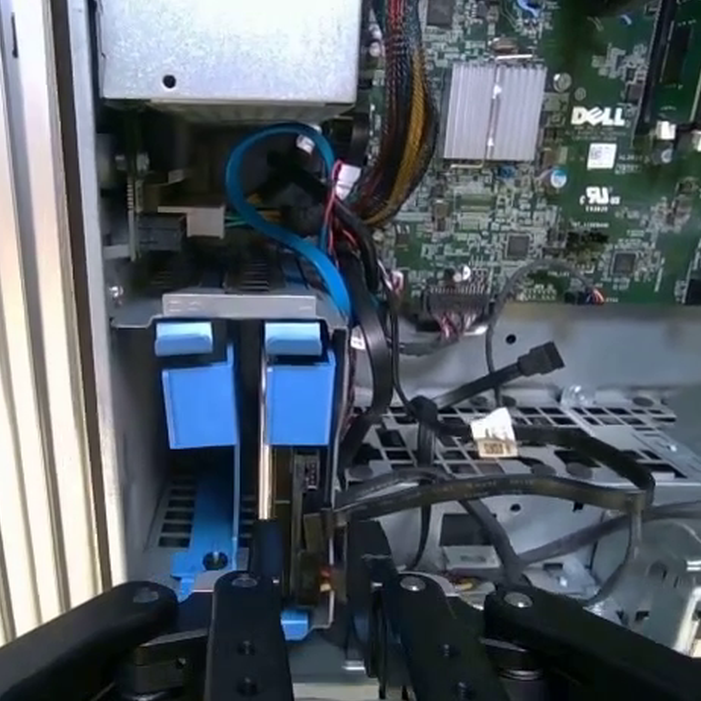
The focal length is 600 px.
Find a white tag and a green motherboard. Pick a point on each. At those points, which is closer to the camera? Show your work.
White tag: pixel (495, 436), depth ≈ 20.0 cm
Green motherboard: pixel (650, 214), depth ≈ 30.1 cm
Compare the depths: 20.0 < 30.1
Closer: white tag
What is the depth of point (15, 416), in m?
0.347
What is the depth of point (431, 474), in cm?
19.4
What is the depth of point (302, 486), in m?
0.197
